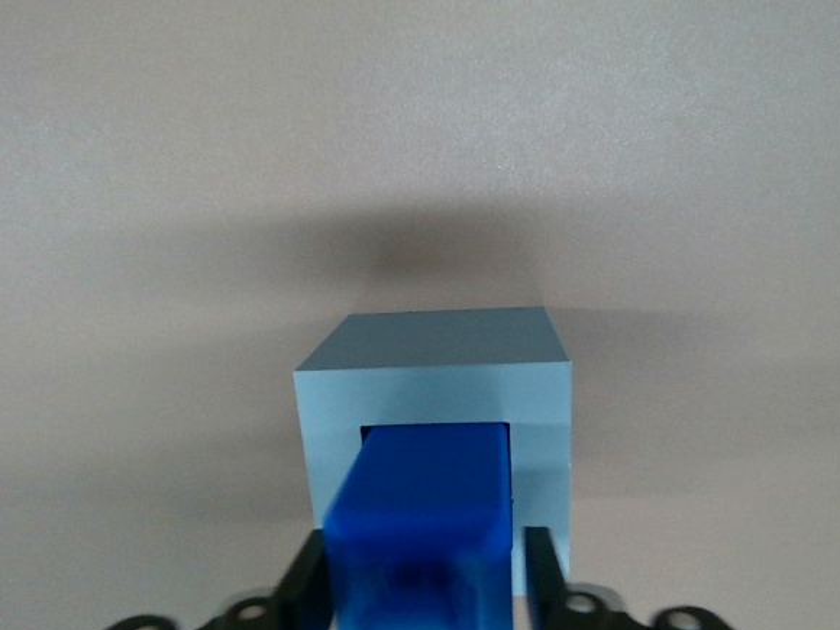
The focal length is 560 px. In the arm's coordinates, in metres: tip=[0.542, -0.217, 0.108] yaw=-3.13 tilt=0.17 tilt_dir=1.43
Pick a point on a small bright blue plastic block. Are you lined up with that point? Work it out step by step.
Small bright blue plastic block: pixel (420, 514)
Spot straight below the gripper: (434, 540)
Offset right in the image ≈ -0.002 m
Offset up in the image ≈ 0.021 m
Image right, in the arm's axes = (cos(yaw), sin(yaw)) = (cos(-3.13), sin(-3.13)) = (-1.000, -0.012)
Image up, in the arm's axes = (-sin(yaw), cos(yaw)) = (0.012, -1.000)
Move = offset right × image right + offset up × image up = -0.002 × (-1.000, -0.012) + 0.021 × (0.012, -1.000) = (0.002, -0.021) m
New position = tip + move = (0.542, -0.217) + (0.002, -0.021) = (0.544, -0.238) m
Distance to move = √(0.002² + (-0.021)²) = 0.021 m
Lined up (within 0.02 m)? 0.021 ≥ 0.02, so no
